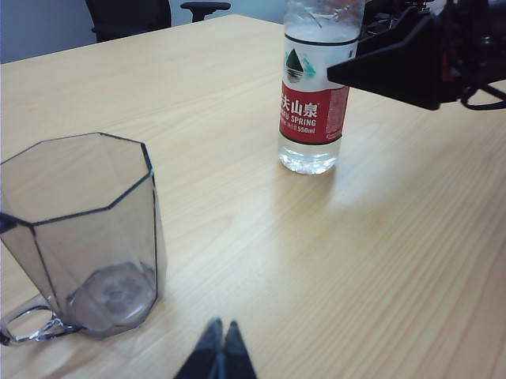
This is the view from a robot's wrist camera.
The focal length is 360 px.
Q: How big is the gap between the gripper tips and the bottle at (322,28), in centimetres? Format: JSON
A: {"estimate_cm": 24.9}
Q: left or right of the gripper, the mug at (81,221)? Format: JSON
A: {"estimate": "left"}
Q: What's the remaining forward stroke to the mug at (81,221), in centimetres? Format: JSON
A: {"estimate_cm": 6.5}
